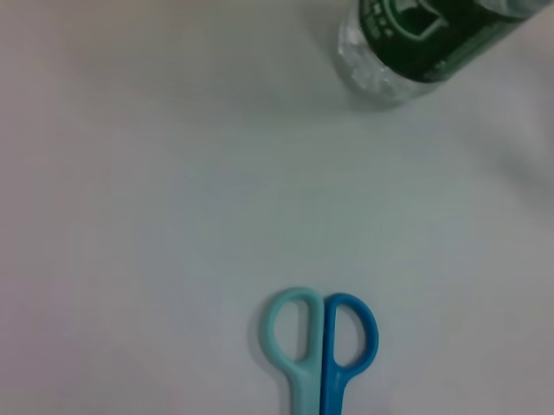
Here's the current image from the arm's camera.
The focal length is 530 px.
**Question:** Which is farther out, point column 545, row 341 or point column 212, row 397? Reply in plain English.
**Answer:** Point column 545, row 341, it's more distant.

**Question:** What's the distance between point column 212, row 397 and point column 326, row 392? Reply in plain English.
**Answer:** It comes to 1.8 inches.

**Question:** the depth at point column 132, row 94? Reply in plain English.
**Answer:** Roughly 8.8 inches from the viewpoint.

